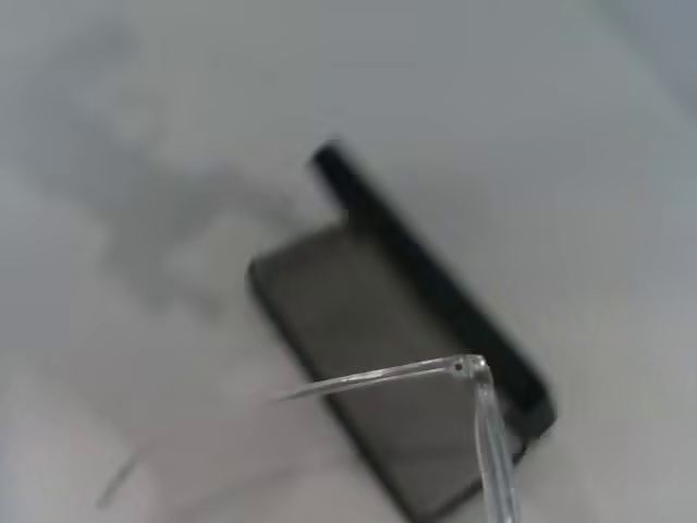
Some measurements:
Q1. What's the depth to the surface at <233, 284> (centimetres)?
A1. 35.7 centimetres.

Q2. What's the depth to the surface at <613, 330> (centimetres)?
A2. 36.7 centimetres.

Q3. What's the depth to the surface at <120, 416> (centimetres)?
A3. 31.2 centimetres.

Q4. What's the depth to the surface at <70, 350> (centimetres)?
A4. 32.9 centimetres.

